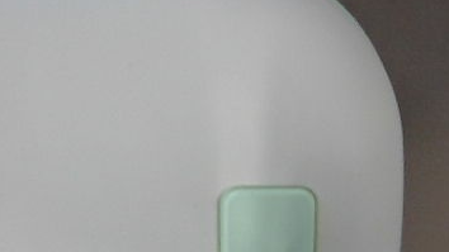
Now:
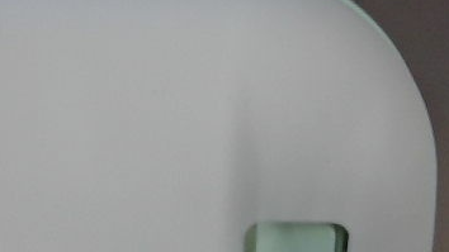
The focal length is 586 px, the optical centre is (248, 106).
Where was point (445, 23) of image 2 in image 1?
[435, 25]
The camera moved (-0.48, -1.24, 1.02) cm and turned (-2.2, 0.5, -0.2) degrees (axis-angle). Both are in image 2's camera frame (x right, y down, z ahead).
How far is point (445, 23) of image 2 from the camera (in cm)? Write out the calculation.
In image 1: (435, 25)
Lens distortion: small
Without the rotation = (435, 25) rotated by (2.2, -0.5, 0.2) degrees = (431, 3)
Shift in y = 3 - 23 = -20 px
Pixels from centre = 3 - 106 = -103 px
Depth = (focal length * move down - pixels from centre * move ahead) / shift = (586 * (-1.24) - (-103) * 1.02) / (-20) = (-726.64 - (-105.06)) / (-20) = -621.58 / (-20) = 31.1 cm
